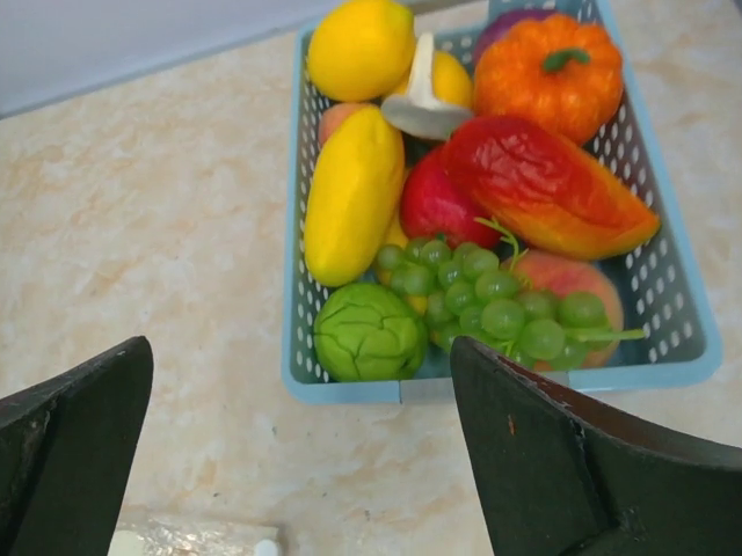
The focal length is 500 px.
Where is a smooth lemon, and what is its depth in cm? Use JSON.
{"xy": [363, 39], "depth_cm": 33.5}
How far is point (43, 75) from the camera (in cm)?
59.3
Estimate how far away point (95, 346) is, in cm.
43.1
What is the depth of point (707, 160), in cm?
34.0
